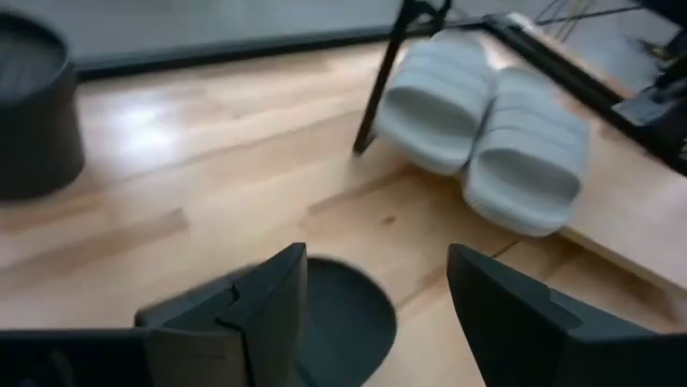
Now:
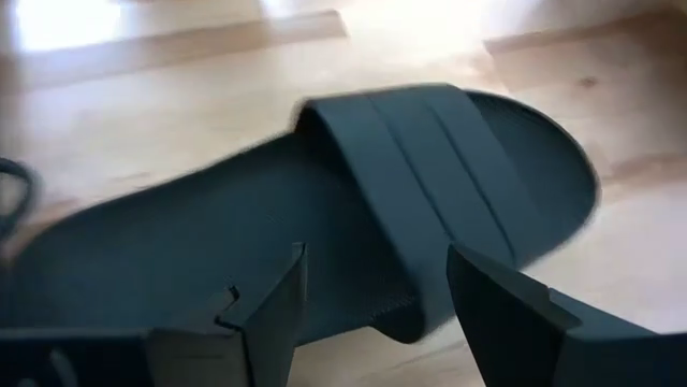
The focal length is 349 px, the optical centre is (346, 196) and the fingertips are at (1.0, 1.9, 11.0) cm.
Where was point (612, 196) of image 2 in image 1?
[411, 313]
